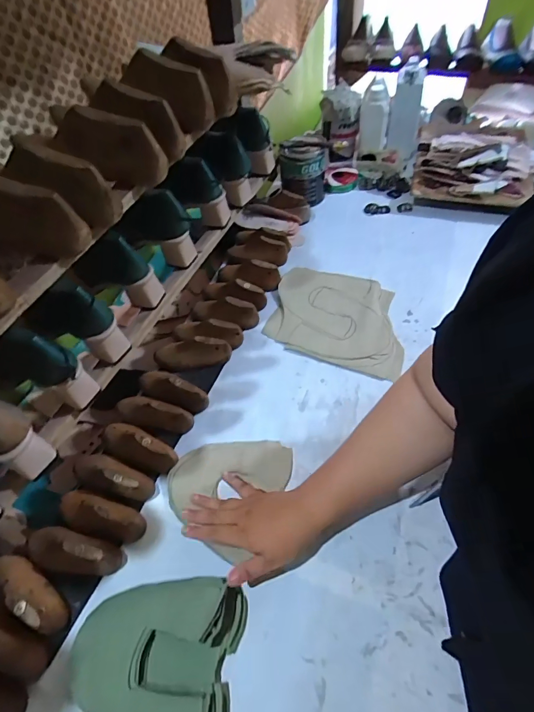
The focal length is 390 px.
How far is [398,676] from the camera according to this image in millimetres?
439

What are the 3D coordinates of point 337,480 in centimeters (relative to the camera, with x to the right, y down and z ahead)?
(8.8, 15.5, 48.5)

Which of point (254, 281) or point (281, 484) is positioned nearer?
point (281, 484)

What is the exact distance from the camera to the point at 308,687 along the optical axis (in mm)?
439

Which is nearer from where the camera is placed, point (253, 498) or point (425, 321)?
point (253, 498)

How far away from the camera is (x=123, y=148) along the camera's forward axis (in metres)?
0.506

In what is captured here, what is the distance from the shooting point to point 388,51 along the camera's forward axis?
1.183 m

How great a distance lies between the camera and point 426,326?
0.716m

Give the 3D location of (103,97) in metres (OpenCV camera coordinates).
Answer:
(-0.222, -0.349, 0.526)

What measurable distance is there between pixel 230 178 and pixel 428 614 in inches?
30.39

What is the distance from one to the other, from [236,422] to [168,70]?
20.99 inches

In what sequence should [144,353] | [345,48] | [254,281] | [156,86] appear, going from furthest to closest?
1. [345,48]
2. [144,353]
3. [254,281]
4. [156,86]

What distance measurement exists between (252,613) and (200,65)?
747 mm

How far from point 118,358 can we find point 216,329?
18.1 cm

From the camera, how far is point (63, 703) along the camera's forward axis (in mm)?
442

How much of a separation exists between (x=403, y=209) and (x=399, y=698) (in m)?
0.899

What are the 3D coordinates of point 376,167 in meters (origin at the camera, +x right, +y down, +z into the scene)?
(0.279, -0.481, 0.990)

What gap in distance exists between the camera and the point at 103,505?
0.534 m

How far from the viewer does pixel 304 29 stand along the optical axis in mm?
1493

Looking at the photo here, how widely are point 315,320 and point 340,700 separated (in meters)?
0.543

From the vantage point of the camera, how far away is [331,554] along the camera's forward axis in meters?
0.515

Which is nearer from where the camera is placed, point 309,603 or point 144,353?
point 309,603

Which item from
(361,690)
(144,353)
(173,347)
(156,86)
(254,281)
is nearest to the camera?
(361,690)
